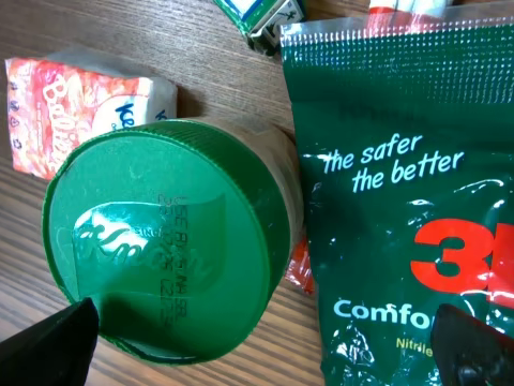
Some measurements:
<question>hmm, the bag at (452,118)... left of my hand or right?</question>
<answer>right</answer>
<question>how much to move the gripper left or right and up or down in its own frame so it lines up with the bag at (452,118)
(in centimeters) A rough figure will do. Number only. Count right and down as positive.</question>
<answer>(6, -5)</answer>
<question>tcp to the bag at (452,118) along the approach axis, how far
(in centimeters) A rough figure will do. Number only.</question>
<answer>3</answer>
